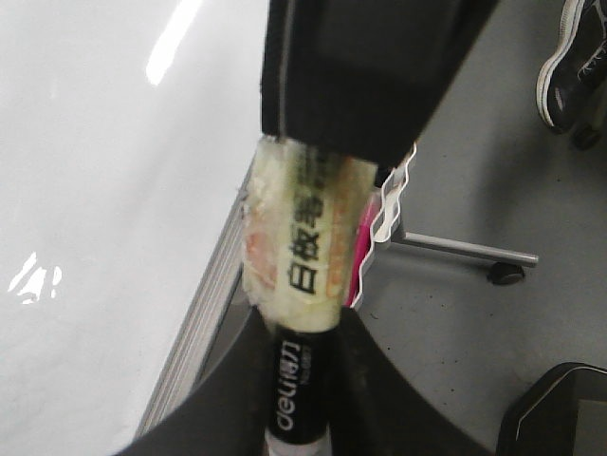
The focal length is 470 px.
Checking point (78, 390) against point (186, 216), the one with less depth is point (78, 390).
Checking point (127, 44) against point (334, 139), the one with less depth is point (334, 139).
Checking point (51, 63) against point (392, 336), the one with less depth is point (51, 63).
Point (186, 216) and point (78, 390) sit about 0.096 m from each other.
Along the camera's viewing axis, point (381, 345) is 0.930 m out.
